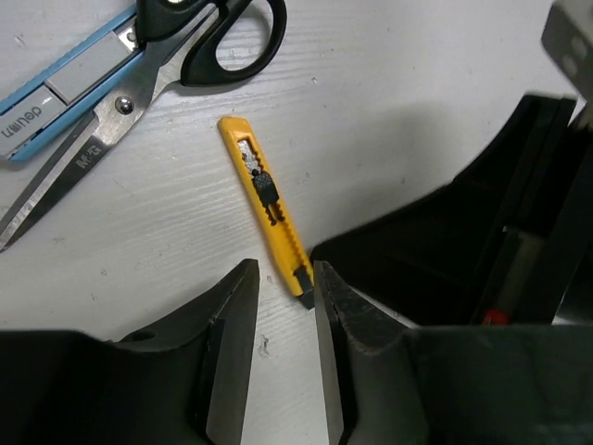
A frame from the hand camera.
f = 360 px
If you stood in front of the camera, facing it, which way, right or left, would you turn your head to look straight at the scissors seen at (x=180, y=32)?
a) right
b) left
a

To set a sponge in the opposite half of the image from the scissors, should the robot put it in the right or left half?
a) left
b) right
b

